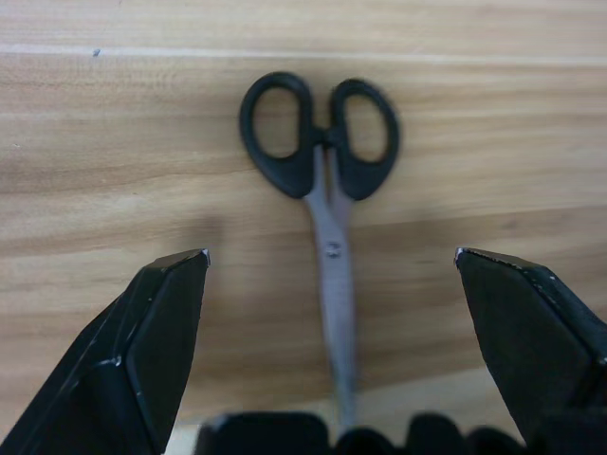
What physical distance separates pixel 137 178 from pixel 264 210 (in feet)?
0.149

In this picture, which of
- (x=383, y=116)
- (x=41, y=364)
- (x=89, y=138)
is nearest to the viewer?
(x=41, y=364)

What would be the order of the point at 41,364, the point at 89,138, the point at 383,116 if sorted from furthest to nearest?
the point at 383,116 > the point at 89,138 > the point at 41,364

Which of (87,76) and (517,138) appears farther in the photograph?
(517,138)

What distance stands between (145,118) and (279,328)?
9.1cm

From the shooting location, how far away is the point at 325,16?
6.65 inches

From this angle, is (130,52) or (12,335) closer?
(12,335)

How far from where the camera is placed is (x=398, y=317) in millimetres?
132

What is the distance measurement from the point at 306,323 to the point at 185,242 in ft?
0.162

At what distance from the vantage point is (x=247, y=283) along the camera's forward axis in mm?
126

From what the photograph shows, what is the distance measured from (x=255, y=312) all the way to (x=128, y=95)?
3.69 inches

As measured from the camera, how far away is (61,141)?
12.9cm

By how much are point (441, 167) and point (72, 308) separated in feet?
0.476

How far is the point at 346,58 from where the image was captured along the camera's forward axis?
16.4 cm

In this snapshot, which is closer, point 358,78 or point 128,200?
point 128,200

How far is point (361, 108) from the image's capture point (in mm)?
157

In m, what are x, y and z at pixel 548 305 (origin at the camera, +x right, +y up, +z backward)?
(0.046, -0.014, -0.069)

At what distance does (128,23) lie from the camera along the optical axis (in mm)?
148

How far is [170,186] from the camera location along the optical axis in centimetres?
13.2

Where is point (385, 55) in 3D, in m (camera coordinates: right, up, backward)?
(0.037, 0.080, -0.169)

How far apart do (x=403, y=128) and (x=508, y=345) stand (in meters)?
0.104

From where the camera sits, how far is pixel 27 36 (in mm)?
137

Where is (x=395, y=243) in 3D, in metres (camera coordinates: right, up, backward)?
(0.035, -0.005, -0.142)
